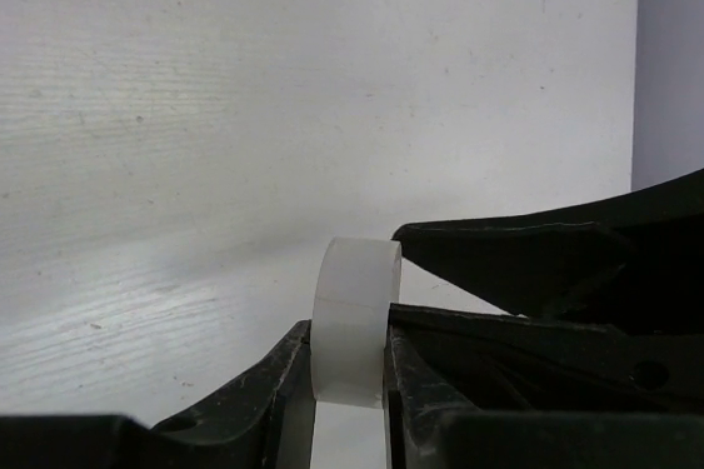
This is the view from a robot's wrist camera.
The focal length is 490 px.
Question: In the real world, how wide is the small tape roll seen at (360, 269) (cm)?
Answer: Around 2.0 cm across.

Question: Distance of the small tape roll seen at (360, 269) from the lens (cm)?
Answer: Estimated at 13.9 cm.

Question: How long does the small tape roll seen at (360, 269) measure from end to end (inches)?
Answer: Maybe 1.9 in.

